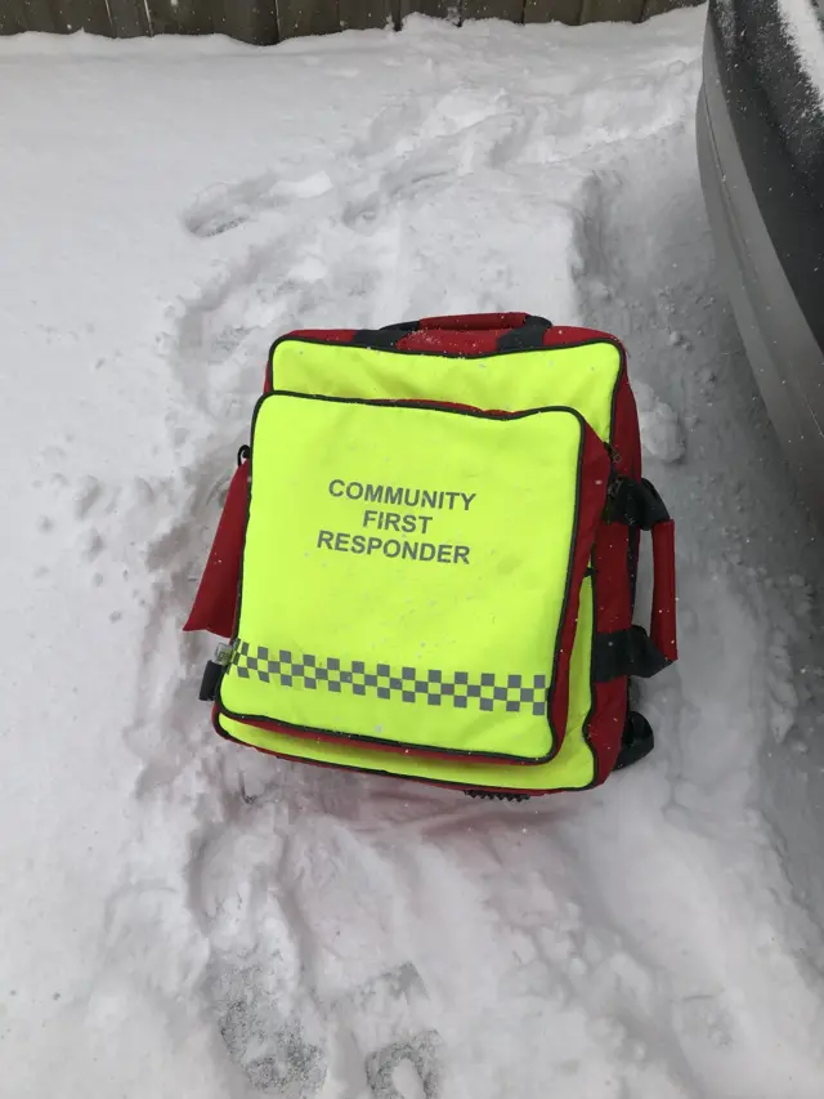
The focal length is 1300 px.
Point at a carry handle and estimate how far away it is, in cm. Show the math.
Location: (510, 324)
Opposite edges: (353, 336), (551, 326)
Size in pixels = sqrt((551 - 353)**2 + (336 - 326)**2) = 198 px
Real size ~ 20.5 cm
Depth = focal length * real size / size in pixels = 1300 * 20.5 / 198 = 134.6 cm
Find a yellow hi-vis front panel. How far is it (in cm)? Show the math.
Location: (477, 389)
Opposite edges: (461, 358), (461, 783)
Size in pixels = 783 - 358 = 425 px
Real size ~ 41.2 cm
Depth = focal length * real size / size in pixels = 1300 * 41.2 / 425 = 126.0 cm
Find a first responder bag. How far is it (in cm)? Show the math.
Location: (440, 558)
Opposite edges: (402, 774), (483, 315)
Size in pixels = sqrt((483 - 402)**2 + (774 - 315)**2) = 466 px
Real size ~ 43.4 cm
Depth = focal length * real size / size in pixels = 1300 * 43.4 / 466 = 121.1 cm
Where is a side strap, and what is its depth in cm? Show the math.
Location: (664, 597)
Opposite edges: (639, 677), (646, 481)
Size in pixels = sqrt((646 - 639)**2 + (677 - 481)**2) = 196 px
Real size ~ 18.9 cm
Depth = focal length * real size / size in pixels = 1300 * 18.9 / 196 = 125.4 cm
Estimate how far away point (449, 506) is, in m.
1.20
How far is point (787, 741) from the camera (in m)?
1.37
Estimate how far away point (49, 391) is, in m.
1.55
